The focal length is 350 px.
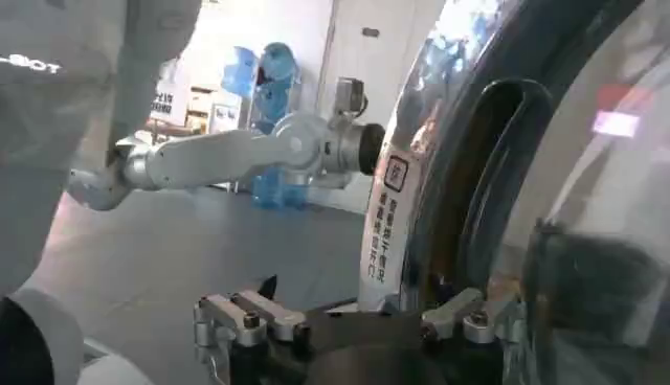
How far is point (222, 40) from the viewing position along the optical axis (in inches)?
132.96

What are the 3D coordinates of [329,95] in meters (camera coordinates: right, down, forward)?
(-0.100, -1.046, 3.503)

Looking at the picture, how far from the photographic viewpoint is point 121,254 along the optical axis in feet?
4.57

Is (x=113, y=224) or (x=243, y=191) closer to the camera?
(x=113, y=224)

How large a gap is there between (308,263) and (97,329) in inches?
39.05

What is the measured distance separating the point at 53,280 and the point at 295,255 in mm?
1014

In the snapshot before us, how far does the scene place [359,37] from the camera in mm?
3435

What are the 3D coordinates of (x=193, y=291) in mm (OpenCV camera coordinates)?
(-514, 324, 1217)

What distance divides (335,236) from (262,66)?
5.781 ft

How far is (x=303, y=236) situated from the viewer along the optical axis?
7.428 ft

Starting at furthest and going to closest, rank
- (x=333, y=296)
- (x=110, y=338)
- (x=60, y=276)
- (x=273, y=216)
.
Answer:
(x=273, y=216) > (x=333, y=296) > (x=60, y=276) > (x=110, y=338)

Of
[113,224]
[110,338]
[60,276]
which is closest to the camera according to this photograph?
[110,338]

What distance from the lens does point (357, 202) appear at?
11.811ft

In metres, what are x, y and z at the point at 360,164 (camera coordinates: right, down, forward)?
(0.027, -0.044, 0.441)

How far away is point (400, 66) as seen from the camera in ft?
11.41

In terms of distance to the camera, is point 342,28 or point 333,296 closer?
point 333,296

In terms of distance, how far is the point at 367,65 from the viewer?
347.4cm

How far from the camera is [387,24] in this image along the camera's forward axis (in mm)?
3424

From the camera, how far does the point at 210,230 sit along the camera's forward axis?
1973mm

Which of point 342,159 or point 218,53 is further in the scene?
point 218,53

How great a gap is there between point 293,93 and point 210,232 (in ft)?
6.04

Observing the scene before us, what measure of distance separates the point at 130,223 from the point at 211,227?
1.366ft

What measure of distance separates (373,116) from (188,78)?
186.3 cm
